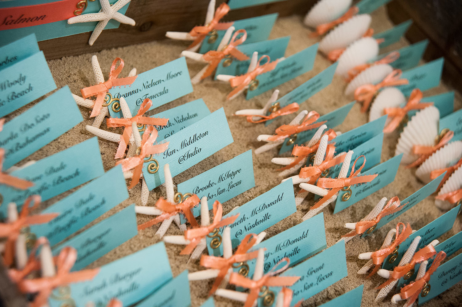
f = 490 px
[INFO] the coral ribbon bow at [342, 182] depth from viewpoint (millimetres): 404
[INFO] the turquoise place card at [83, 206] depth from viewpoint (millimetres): 342
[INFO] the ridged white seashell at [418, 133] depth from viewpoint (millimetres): 481
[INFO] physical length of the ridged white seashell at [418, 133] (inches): 2.5
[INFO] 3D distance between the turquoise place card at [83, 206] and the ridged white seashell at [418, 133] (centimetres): 32.3
